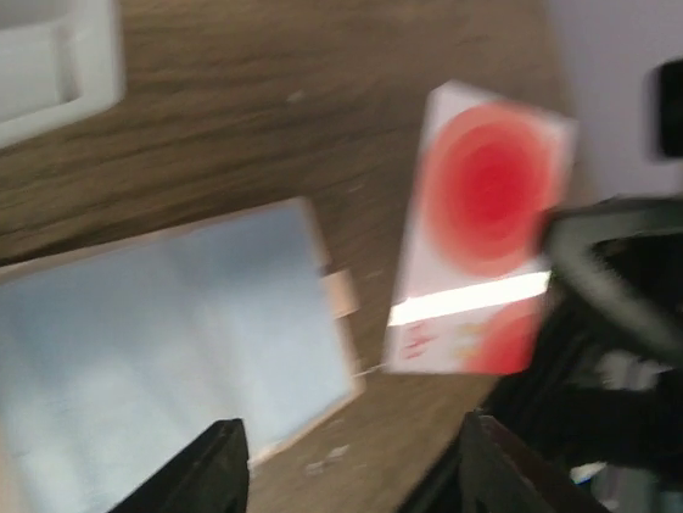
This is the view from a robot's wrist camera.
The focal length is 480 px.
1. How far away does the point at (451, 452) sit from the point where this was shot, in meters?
0.30 meters
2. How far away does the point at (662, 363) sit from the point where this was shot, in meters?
0.16 meters
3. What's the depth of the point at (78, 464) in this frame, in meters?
0.15 meters
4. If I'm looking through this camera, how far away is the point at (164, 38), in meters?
0.20 meters
